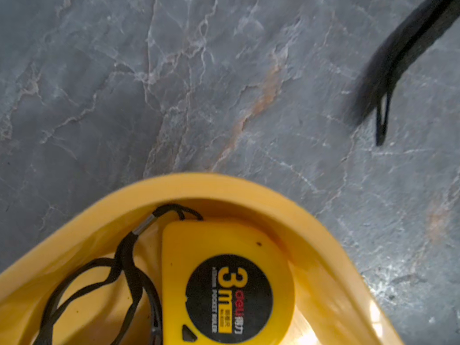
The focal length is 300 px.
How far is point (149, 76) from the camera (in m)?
0.13
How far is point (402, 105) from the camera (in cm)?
13.1
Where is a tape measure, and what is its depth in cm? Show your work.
Location: (228, 287)
Endpoints: (162, 293), (293, 293)
Span in pixels = 293 - 162 = 131 px
Real span ~ 5.3 cm
Distance = focal length * real span / span in pixels = 300 * 5.3 / 131 = 12.1 cm
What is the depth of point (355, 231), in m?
0.14
